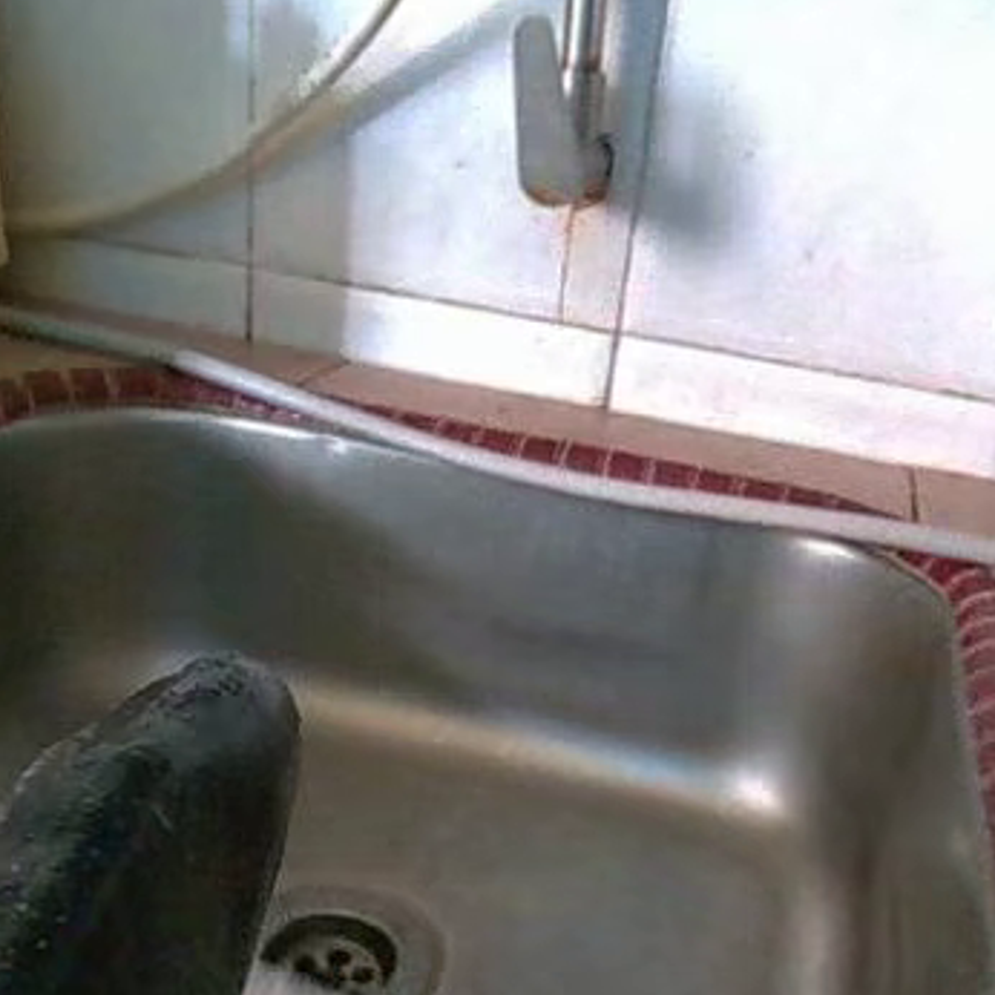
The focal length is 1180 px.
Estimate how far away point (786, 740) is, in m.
0.506
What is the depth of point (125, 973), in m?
0.069
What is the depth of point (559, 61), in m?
0.453
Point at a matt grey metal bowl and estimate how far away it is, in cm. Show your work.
Position in the image: (642, 757)
Endpoints: (294, 910), (390, 451)
Size in the image = √((390 − 294)² + (910 − 451)²) = 469 px
Real size ≈ 19.8 cm
Distance = focal length × real size / size in the image = 1180 × 19.8 / 469 = 49.8 cm
